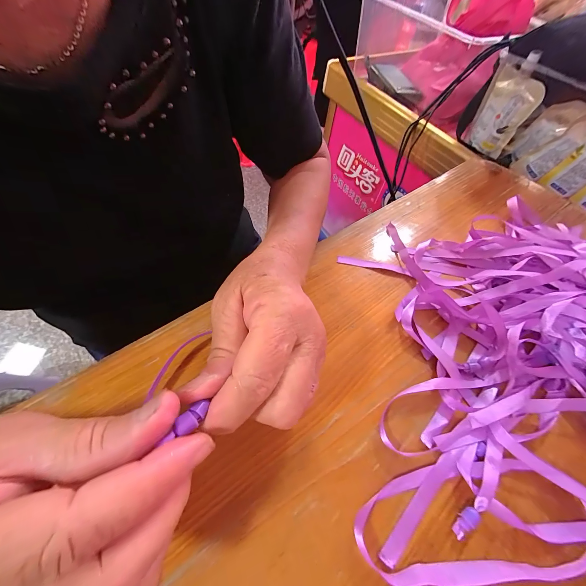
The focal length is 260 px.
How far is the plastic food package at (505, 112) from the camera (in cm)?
44.3
